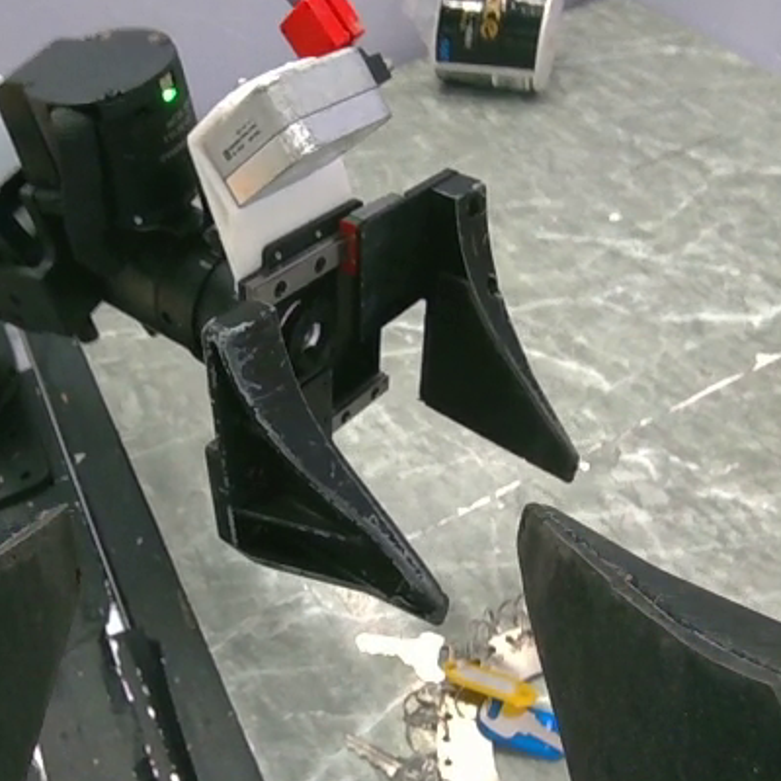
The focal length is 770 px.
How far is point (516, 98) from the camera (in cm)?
75.9
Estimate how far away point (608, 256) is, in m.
0.603
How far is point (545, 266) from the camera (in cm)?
60.1
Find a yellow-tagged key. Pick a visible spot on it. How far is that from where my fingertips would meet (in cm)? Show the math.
Where the fingertips would meet: at (295, 523), depth ≈ 14.9 cm
Yellow-tagged key: at (467, 674), depth ≈ 39.5 cm
Ahead = object depth - fingertip depth = 39.5 - 14.9 = 24.6 cm
Right of the fingertips ≈ 8.0 cm
Down from the fingertips ≈ 10.9 cm
Distance = √(ahead² + right² + down²) = √(24.6² + 8.0² + 10.9²) = 28.1 cm
